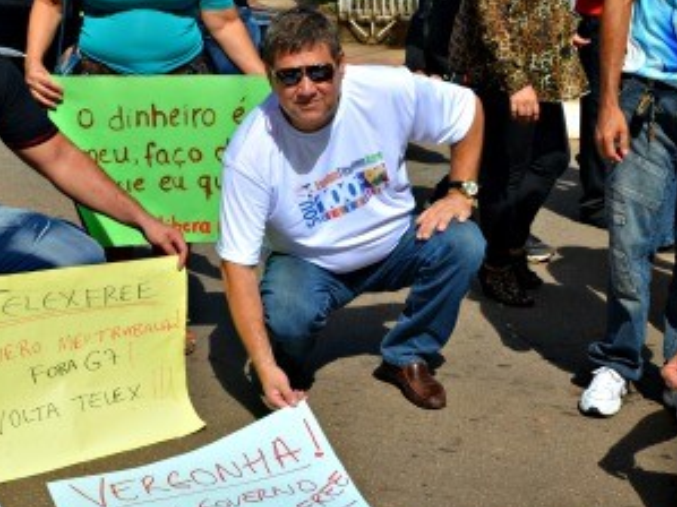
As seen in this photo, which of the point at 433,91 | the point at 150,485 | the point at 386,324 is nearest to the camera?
the point at 150,485

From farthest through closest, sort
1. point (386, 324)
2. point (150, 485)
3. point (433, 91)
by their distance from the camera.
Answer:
point (386, 324) > point (433, 91) > point (150, 485)

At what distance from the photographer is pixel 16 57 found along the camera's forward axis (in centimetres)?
950

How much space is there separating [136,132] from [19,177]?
3.33 metres

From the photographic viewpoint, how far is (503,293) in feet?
18.8

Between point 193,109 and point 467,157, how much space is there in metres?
1.04

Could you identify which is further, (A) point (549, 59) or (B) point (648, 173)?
(A) point (549, 59)

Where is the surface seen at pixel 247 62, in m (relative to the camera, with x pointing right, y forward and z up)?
(-0.32, 5.20, 0.68)

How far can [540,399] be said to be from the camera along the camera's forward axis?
4738 millimetres

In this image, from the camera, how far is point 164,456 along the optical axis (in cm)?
424

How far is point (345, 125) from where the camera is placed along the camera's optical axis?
14.6 feet

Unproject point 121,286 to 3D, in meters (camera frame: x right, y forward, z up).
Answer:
(-0.64, 4.29, -0.10)

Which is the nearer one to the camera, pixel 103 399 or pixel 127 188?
pixel 103 399

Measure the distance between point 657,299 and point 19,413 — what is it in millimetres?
2706

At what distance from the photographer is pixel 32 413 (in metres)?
4.13

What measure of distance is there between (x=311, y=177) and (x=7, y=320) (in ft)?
3.31

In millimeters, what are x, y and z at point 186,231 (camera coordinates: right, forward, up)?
(-551, 5295, 78)

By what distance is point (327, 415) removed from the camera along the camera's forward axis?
459 centimetres

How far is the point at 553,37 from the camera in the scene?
210 inches

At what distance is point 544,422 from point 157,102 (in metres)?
1.76

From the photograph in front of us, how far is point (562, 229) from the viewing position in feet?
22.1

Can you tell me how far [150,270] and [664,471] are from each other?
1.59 m

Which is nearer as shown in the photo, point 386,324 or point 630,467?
point 630,467
